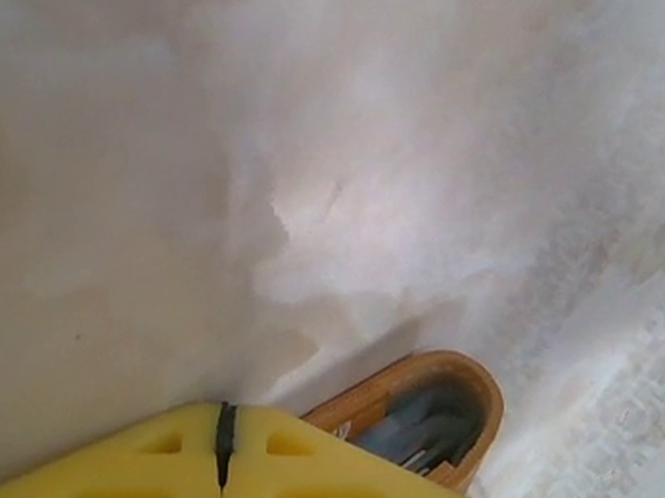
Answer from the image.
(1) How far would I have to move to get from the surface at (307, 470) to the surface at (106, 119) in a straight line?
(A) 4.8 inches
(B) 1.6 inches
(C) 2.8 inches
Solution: (B) 1.6 inches
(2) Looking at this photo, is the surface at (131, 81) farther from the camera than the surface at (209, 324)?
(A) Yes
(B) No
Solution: (B) No
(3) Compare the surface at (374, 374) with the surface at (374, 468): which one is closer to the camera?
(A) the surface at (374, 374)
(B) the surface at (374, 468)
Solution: (B) the surface at (374, 468)
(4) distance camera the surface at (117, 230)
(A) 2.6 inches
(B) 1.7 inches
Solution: (A) 2.6 inches
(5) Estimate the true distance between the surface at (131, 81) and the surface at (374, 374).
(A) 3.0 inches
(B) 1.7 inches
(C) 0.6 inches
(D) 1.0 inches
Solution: (A) 3.0 inches
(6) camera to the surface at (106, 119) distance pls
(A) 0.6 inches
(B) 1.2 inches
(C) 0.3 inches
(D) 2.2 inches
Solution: (D) 2.2 inches
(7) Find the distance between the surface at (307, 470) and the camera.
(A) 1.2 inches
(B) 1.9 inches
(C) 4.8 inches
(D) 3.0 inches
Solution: (D) 3.0 inches
